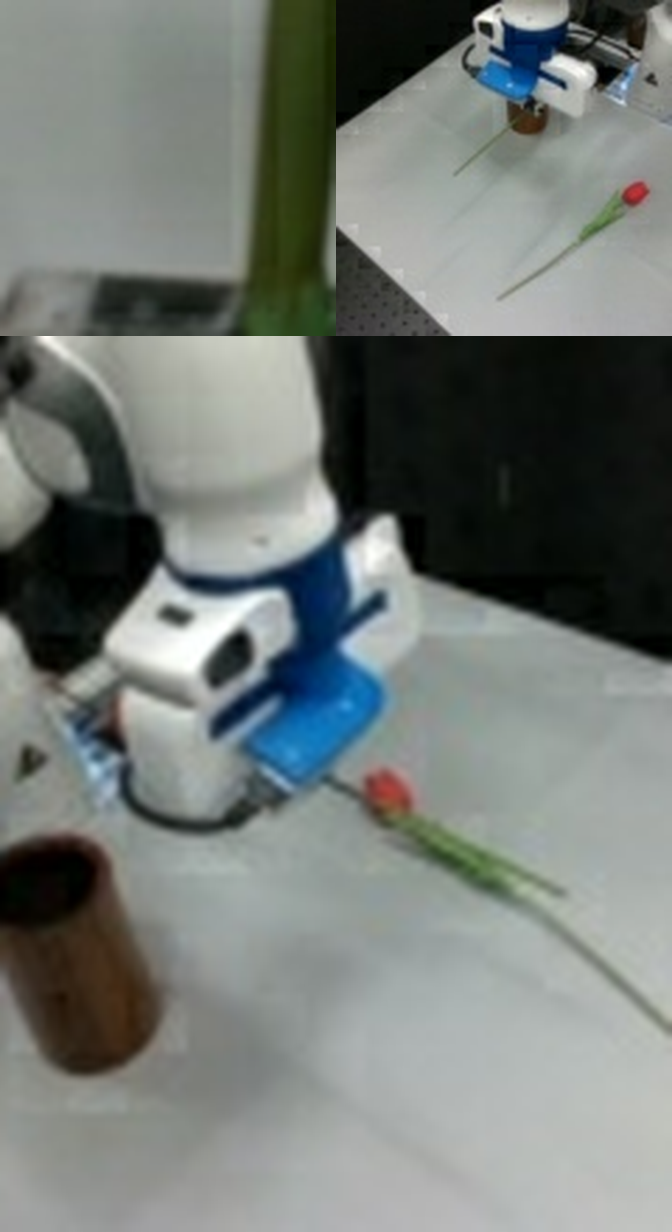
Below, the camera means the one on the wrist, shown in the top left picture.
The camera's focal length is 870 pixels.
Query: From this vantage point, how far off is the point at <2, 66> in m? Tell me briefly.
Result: Its depth is about 0.270 m.
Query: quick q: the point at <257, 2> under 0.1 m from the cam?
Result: No.
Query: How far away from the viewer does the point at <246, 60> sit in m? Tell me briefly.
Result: The camera is 0.264 m from the point at <246, 60>.
